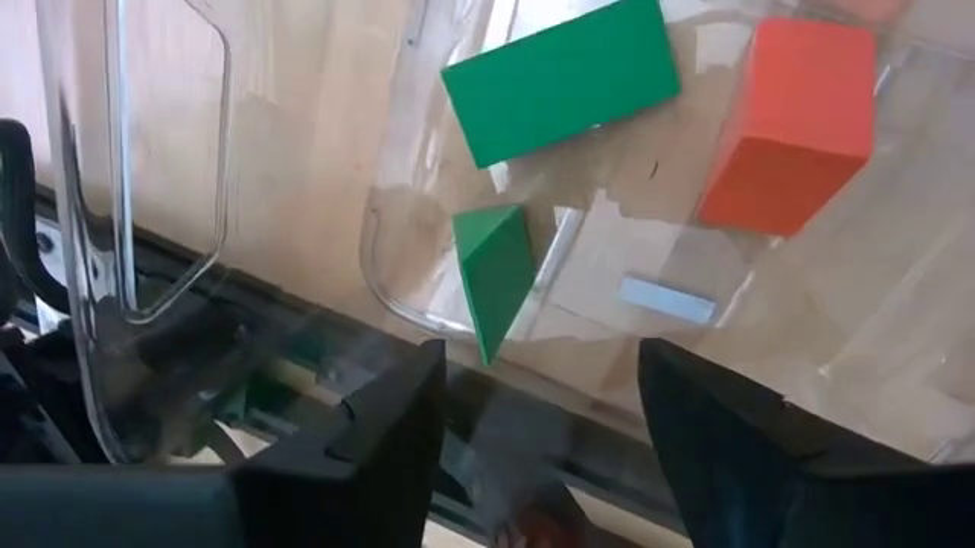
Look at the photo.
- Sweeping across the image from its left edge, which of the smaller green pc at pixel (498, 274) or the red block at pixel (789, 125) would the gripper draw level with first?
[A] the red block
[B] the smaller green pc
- B
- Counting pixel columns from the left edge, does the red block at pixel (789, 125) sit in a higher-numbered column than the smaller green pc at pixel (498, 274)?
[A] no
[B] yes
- B
